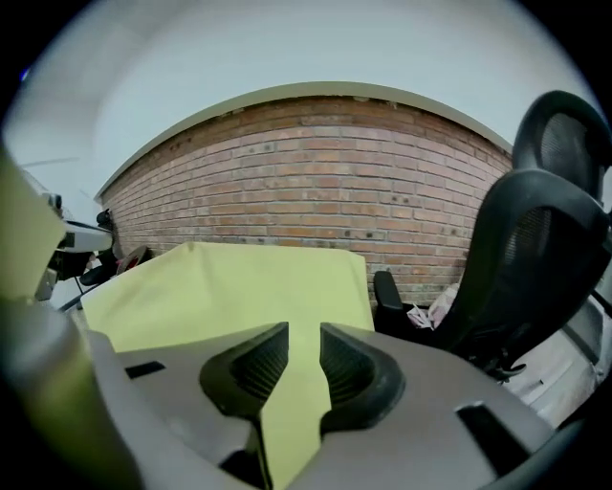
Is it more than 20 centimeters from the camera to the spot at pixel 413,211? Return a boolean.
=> True
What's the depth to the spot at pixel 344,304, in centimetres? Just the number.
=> 26.9
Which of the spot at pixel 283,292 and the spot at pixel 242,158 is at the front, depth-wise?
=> spot at pixel 283,292
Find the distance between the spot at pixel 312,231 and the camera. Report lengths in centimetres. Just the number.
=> 69.1
